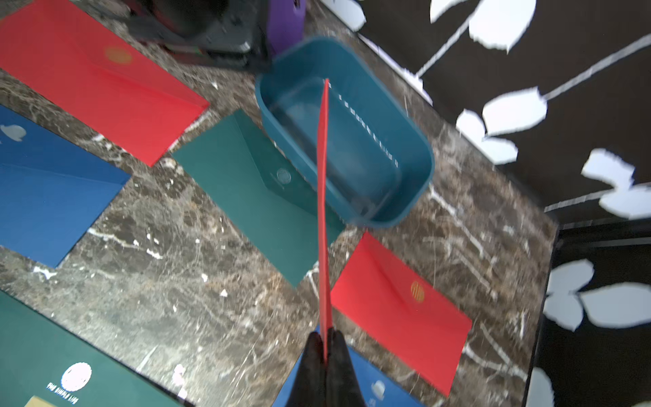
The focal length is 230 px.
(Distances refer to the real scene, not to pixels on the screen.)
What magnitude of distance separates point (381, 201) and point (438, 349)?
0.718ft

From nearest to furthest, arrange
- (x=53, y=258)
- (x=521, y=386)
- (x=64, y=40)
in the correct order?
(x=53, y=258) → (x=64, y=40) → (x=521, y=386)

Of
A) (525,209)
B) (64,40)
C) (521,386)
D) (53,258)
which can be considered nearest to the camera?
(53,258)

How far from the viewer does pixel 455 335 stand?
0.349 meters

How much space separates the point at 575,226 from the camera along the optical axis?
0.495m

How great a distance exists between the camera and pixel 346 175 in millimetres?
351

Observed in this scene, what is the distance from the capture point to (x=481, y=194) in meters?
0.434

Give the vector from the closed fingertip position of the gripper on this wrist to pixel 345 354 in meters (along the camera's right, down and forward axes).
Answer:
(0.007, -0.005, -0.018)

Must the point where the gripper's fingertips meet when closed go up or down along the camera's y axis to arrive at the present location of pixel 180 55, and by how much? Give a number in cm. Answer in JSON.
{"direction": "up", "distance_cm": 16.3}

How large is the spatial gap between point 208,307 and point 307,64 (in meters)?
0.328

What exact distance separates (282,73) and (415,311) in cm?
36.7

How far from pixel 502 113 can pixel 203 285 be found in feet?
1.810

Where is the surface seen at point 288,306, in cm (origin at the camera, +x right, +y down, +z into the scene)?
(-4.2, 11.4, 28.7)

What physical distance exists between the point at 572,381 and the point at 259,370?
525mm

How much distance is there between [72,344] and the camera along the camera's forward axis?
219mm

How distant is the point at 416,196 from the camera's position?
300 millimetres

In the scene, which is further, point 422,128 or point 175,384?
point 422,128

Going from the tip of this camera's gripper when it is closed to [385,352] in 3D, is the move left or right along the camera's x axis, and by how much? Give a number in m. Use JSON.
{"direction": "right", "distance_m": 0.085}

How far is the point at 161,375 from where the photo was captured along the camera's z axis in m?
0.235

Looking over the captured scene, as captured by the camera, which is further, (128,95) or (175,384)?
(128,95)

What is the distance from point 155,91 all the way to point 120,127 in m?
0.061

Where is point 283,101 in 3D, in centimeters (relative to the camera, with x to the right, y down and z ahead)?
(-5.8, -15.2, 34.5)

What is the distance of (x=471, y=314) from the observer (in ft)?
1.205

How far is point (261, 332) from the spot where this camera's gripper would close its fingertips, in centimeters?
20.9

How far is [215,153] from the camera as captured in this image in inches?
11.78

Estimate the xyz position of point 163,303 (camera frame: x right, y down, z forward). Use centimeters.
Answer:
(-17.3, 9.6, 24.9)

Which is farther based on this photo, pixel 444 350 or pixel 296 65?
pixel 444 350
